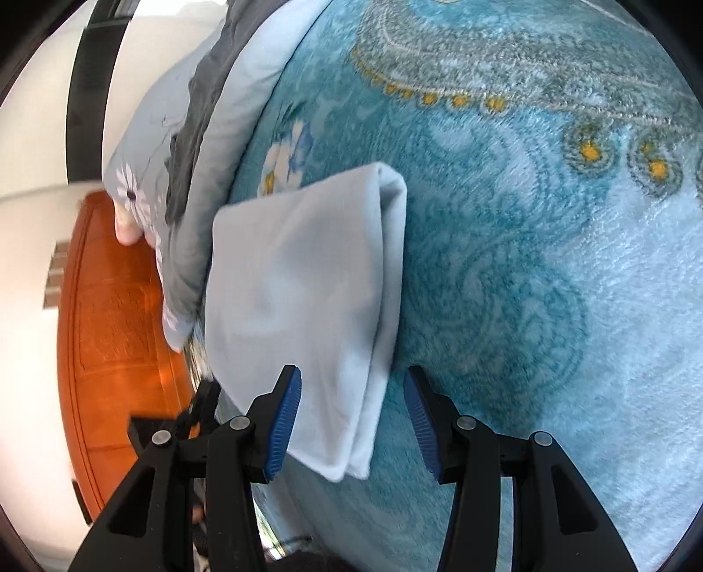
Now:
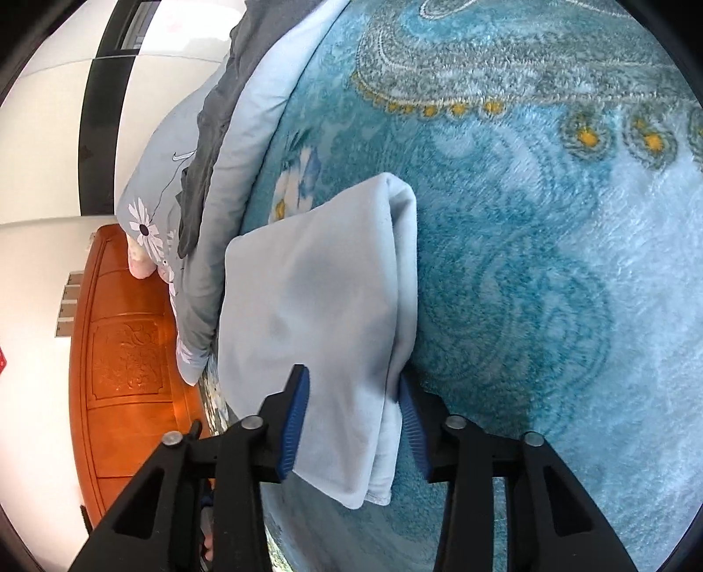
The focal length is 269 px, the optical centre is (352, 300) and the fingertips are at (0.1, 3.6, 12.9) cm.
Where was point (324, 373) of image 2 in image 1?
[309, 352]
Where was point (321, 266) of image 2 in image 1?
[309, 247]
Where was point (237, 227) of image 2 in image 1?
[225, 196]
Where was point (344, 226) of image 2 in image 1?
[333, 211]
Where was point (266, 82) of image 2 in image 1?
[261, 50]
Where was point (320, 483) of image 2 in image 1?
[302, 456]
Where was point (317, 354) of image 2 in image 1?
[303, 333]
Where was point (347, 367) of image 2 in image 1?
[331, 348]
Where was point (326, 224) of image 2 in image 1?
[315, 206]
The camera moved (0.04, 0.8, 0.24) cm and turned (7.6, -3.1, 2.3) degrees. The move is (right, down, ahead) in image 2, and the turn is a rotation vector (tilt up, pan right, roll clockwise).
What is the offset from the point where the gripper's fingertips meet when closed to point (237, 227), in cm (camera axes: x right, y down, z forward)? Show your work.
In image 1: (225, 196)
Lens distortion: too large to triangulate
Depth by eye ≈ 30.6 cm
Right of the camera ≈ -14.4 cm
Down from the camera ≈ -9.1 cm
Offset = (right, down, depth) − fingertips = (-14.4, -9.1, 30.6) − (0.1, 3.6, 12.9) = (-14.5, -12.7, 17.7) cm
Would the fingertips close on that exact spot? no
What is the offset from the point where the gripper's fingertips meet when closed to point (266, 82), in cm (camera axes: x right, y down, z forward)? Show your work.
In image 1: (261, 50)
Lens distortion: too large to triangulate
Depth by eye ≈ 18.0 cm
Right of the camera ≈ -8.0 cm
Down from the camera ≈ -20.3 cm
Offset = (right, down, depth) − fingertips = (-8.0, -20.3, 18.0) − (0.1, 3.6, 12.9) = (-8.1, -23.9, 5.1) cm
Would the fingertips close on that exact spot? no
